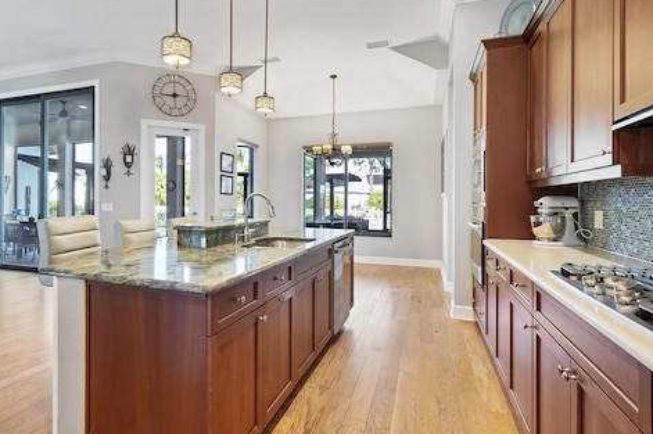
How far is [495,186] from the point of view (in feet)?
9.87

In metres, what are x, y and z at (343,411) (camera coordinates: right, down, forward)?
(0.08, 1.10, 2.22)

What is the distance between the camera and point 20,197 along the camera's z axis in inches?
226

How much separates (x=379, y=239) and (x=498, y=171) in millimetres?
4453

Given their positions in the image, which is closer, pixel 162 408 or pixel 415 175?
pixel 162 408

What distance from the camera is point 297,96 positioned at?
23.3ft

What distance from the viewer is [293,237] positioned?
3.03 m

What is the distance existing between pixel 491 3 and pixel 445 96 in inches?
73.8

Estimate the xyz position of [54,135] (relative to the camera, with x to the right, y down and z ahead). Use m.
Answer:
(-4.21, -1.27, 5.50)

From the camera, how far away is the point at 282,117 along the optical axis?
7663 millimetres

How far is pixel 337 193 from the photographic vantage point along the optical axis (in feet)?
25.1

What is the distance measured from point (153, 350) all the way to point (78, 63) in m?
5.48

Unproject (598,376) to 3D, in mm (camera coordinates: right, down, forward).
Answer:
(723, 428, 1132)

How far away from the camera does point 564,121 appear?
87.1 inches

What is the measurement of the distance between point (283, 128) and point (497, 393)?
6275mm

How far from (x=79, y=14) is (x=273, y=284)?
13.9ft

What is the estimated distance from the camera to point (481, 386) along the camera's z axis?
2599 millimetres

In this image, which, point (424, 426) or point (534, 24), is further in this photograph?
point (534, 24)

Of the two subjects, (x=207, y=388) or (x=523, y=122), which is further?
(x=523, y=122)

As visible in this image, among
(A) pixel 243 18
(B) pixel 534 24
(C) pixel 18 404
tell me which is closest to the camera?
(C) pixel 18 404

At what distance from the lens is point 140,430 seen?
1427 mm

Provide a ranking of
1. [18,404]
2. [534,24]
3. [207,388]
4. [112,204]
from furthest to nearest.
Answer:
[112,204] > [534,24] > [18,404] > [207,388]

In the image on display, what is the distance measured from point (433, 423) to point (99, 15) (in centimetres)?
502
